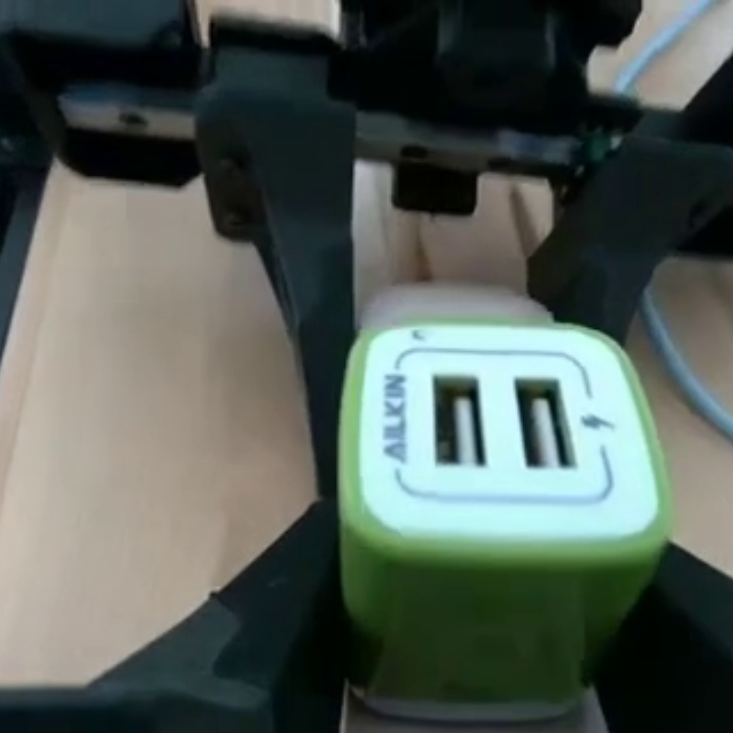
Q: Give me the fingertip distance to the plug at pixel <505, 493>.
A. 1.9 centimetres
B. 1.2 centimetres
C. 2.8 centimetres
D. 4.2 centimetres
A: D
